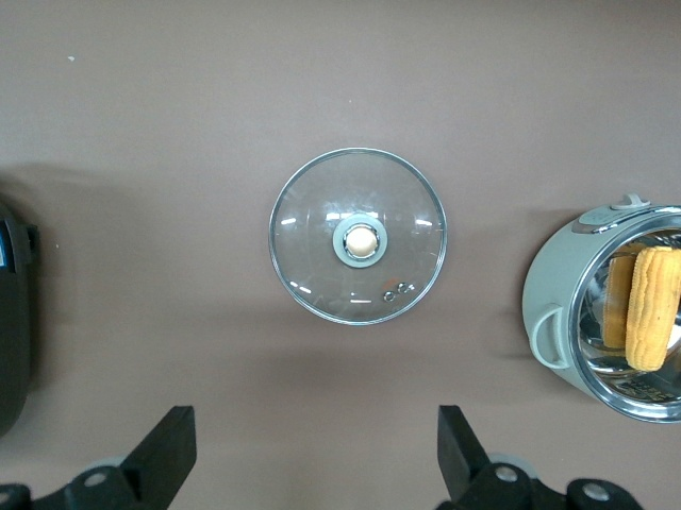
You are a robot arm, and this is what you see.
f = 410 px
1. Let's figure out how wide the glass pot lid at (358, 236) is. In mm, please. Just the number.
237
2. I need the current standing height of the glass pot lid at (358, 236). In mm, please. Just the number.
22
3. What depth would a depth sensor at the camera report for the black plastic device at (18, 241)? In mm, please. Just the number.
503
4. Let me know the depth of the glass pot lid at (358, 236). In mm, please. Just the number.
533
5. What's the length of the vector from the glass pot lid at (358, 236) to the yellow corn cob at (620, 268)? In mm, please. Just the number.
320
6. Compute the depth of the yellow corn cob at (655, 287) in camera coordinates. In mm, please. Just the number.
450
